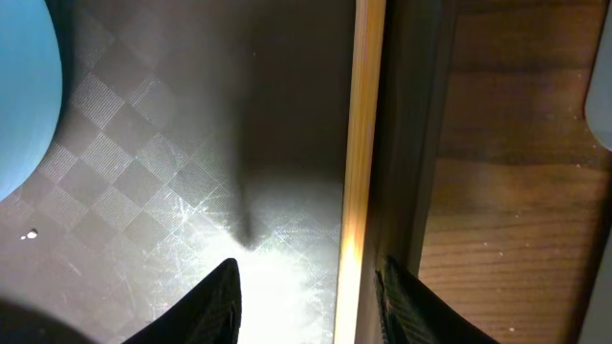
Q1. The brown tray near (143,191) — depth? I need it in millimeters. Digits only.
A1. 102

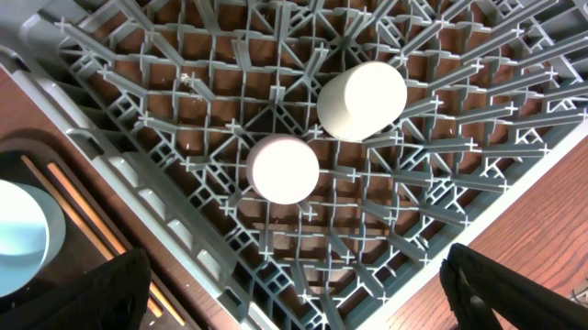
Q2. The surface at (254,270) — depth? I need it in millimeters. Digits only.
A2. 350

